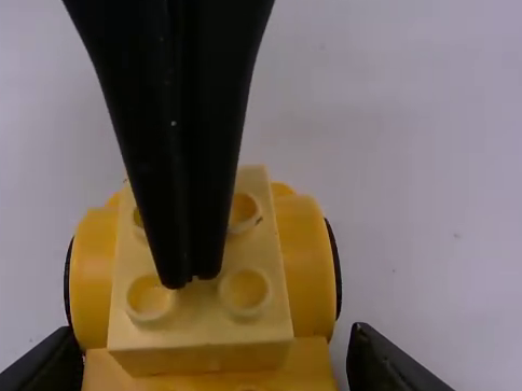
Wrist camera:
Counting pixel columns from the left edge, does the car @ 311,271 sit in a higher-numbered column than the pale yellow block @ 196,359?
Answer:
yes
To make space for a caption beside the pale yellow block @ 196,359, away from the car @ 311,271, should the image be padded on the left or right edge?
Answer:
left
